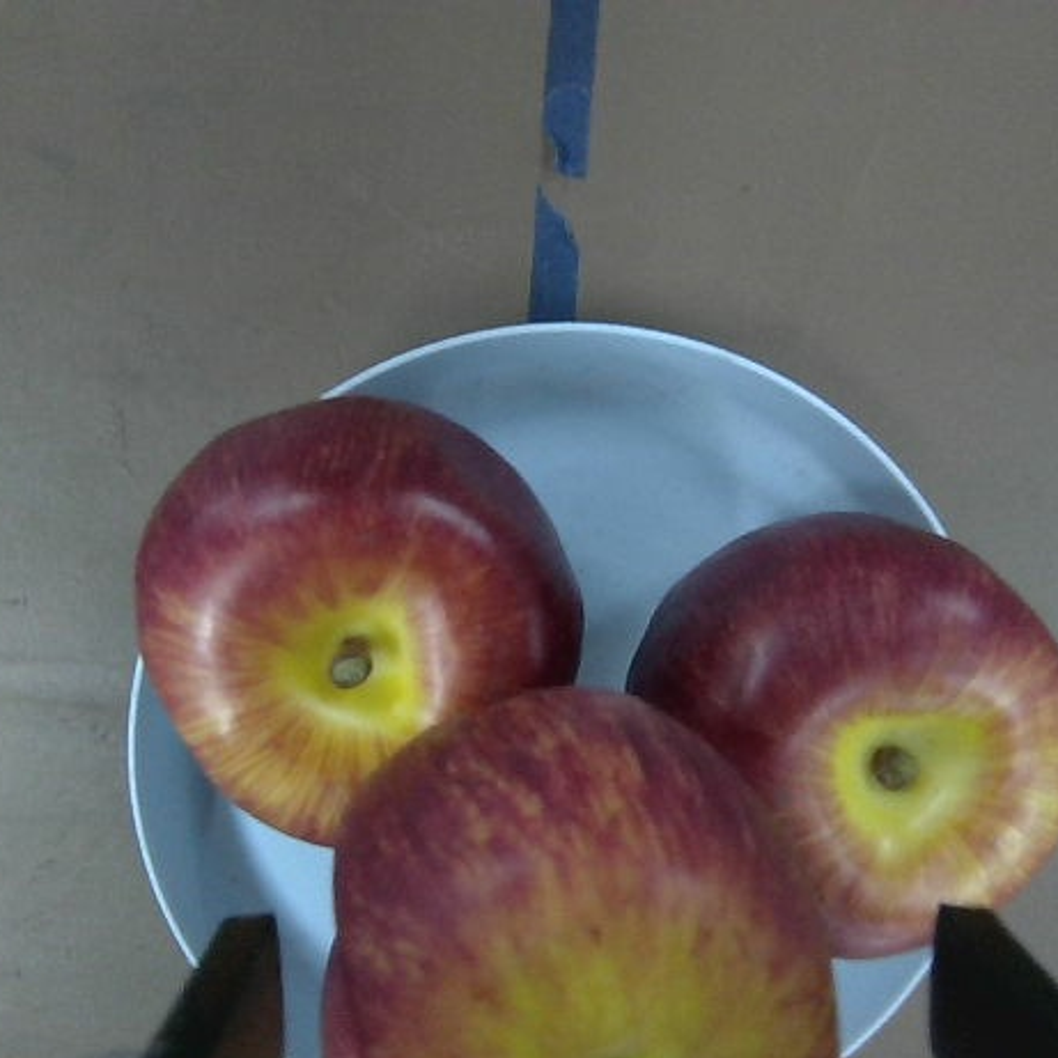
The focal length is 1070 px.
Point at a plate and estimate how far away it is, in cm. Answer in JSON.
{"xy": [701, 437], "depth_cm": 22.1}
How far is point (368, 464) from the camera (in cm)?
16.8
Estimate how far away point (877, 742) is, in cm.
17.3
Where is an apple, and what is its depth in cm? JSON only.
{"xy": [584, 919], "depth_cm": 11.7}
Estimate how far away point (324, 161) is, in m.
0.222
